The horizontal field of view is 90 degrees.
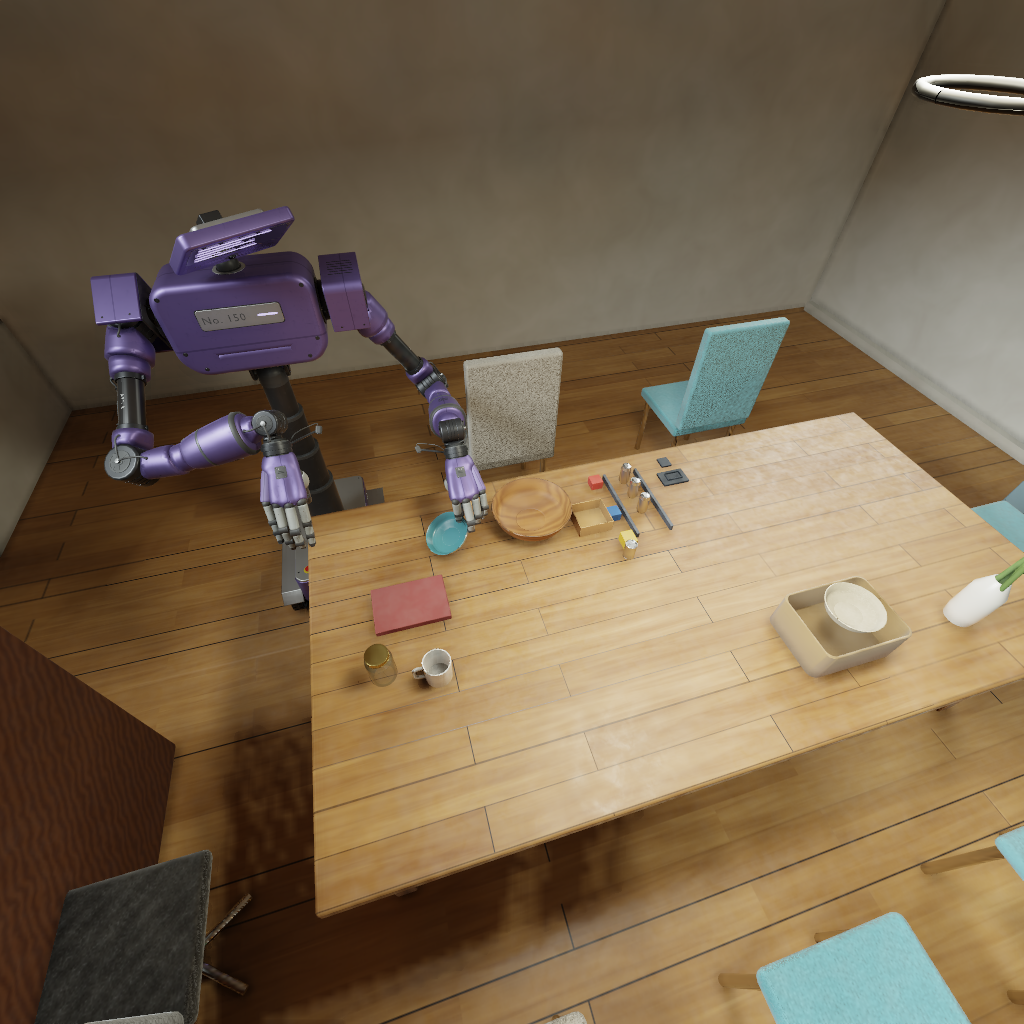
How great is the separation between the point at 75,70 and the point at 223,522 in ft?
7.822

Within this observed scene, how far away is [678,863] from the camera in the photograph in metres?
1.903

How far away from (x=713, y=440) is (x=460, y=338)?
249.7 cm

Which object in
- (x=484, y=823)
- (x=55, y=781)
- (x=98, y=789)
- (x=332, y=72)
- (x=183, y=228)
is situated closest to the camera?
(x=484, y=823)

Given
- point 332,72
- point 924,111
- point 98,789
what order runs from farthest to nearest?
point 924,111 → point 332,72 → point 98,789

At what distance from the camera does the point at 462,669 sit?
64.31 inches

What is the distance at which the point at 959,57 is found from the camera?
338.0cm

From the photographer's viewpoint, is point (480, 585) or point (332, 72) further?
point (332, 72)

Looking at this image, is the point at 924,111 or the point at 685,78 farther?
the point at 924,111

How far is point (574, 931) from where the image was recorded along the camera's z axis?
1768 millimetres

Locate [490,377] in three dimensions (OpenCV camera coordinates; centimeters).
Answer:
(-9.7, -60.9, 228.4)

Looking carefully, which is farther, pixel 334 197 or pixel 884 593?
pixel 334 197

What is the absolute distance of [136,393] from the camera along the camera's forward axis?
5.331ft

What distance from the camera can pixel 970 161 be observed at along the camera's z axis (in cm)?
343.6

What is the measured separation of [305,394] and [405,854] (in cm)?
341.8

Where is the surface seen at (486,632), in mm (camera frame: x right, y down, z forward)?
(-87, 412, 1723)

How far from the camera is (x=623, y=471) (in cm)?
215.5

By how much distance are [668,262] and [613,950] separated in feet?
14.629

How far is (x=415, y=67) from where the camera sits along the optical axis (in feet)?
9.482

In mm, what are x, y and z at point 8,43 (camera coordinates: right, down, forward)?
(-2417, -2249, 2422)

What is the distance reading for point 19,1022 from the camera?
1232 mm

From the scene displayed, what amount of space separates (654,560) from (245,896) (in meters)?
1.913

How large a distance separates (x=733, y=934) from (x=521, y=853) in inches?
30.56
